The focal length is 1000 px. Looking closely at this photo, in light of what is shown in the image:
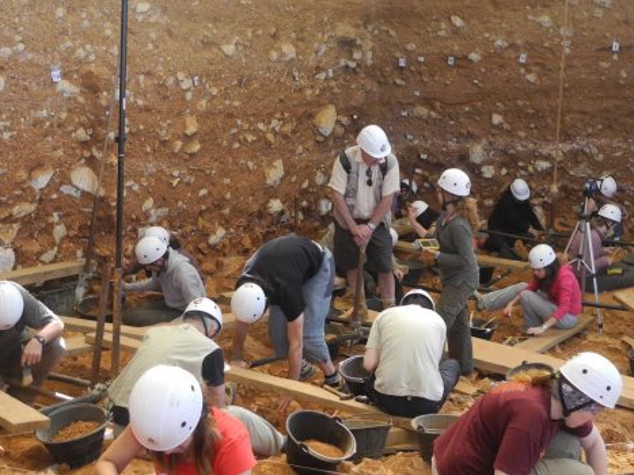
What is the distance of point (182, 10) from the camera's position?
1060cm

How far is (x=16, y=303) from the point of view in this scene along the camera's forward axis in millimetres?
6559

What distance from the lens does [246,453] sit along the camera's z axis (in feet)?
12.7

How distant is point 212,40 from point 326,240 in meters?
2.85

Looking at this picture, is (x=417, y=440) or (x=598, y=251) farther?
(x=598, y=251)

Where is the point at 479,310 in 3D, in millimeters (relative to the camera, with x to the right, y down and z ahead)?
(1619, 722, 9988)

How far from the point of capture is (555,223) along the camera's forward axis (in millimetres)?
12630

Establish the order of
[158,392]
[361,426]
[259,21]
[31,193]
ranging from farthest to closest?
[259,21] → [31,193] → [361,426] → [158,392]

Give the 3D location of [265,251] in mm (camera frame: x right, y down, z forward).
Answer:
(-380, 105, 7407)

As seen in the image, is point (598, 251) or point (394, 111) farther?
point (394, 111)

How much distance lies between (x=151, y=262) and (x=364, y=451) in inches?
103

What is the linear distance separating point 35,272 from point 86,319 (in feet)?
2.66

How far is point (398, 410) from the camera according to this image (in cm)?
675

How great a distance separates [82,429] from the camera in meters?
6.34

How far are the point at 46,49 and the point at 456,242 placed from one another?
4.35 metres

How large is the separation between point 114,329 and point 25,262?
2.83 meters

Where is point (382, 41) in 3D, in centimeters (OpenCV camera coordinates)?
(86, -258, 1319)

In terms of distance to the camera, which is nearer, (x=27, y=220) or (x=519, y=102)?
(x=27, y=220)

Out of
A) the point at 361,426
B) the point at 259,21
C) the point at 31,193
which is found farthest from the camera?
the point at 259,21

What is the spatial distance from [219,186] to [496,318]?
11.4 ft

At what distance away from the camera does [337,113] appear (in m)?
12.9

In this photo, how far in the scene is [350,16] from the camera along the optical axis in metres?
12.8

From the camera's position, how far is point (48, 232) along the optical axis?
9.62 metres
